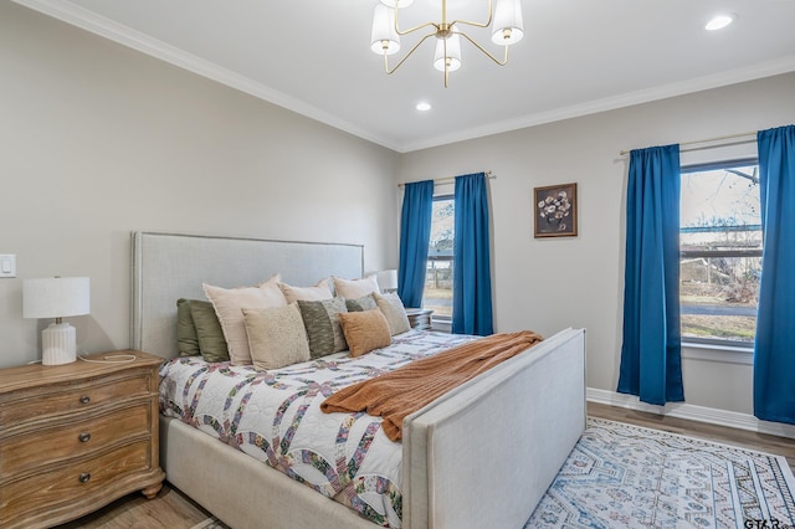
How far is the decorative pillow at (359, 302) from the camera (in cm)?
318.9
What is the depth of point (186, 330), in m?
2.645
